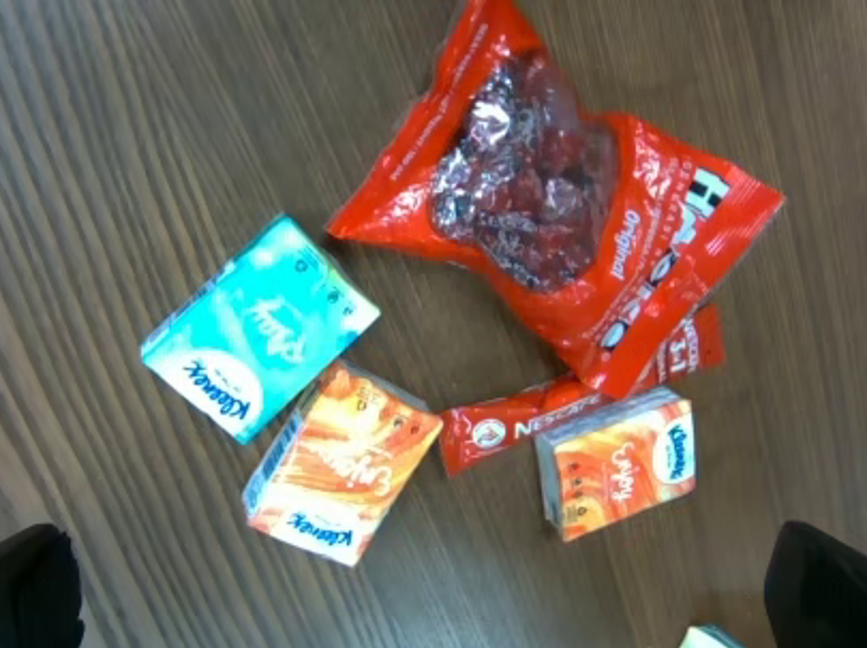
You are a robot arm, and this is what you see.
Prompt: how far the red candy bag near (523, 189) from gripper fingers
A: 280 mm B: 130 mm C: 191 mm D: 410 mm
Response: C

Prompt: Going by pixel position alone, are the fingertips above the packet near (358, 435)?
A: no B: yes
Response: A

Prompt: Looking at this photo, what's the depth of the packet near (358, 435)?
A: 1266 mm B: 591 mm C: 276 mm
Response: C

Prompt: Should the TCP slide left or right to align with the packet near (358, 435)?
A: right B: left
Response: B

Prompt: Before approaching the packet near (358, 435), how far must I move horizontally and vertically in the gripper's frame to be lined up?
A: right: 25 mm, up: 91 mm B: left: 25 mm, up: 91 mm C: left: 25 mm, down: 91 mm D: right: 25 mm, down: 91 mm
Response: C

